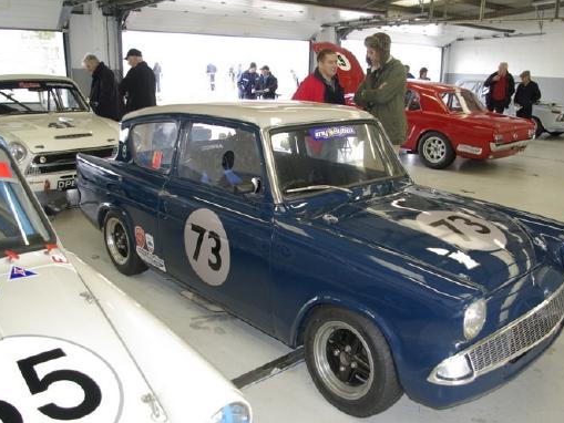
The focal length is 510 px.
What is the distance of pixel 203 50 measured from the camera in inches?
617

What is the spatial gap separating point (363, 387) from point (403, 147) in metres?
7.75

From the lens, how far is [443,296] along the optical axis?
2212mm

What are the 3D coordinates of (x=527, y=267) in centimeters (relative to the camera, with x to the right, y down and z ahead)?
(129, 29, 263)

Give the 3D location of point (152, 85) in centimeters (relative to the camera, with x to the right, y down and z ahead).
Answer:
(-201, -196, 800)

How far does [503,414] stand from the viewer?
276cm

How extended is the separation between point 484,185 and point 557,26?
12230 mm

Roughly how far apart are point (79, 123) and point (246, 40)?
10.2 m

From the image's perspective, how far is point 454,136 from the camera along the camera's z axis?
347 inches

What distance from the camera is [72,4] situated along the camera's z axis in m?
11.0

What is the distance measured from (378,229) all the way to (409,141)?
7.17m

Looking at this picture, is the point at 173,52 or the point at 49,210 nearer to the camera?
the point at 49,210

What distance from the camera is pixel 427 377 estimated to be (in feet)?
7.49

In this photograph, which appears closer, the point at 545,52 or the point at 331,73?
the point at 331,73

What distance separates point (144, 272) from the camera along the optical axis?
453cm

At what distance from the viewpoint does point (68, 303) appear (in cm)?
207

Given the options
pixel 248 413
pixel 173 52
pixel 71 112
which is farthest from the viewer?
pixel 173 52

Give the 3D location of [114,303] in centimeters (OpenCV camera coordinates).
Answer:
(-70, 39, 216)

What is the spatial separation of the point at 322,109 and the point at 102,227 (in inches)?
91.6

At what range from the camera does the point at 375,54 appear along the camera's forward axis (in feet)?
16.6

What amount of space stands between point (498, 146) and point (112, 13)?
902 cm

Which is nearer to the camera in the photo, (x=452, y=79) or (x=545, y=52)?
(x=545, y=52)

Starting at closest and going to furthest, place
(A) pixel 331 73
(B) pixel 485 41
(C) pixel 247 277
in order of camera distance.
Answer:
(C) pixel 247 277
(A) pixel 331 73
(B) pixel 485 41
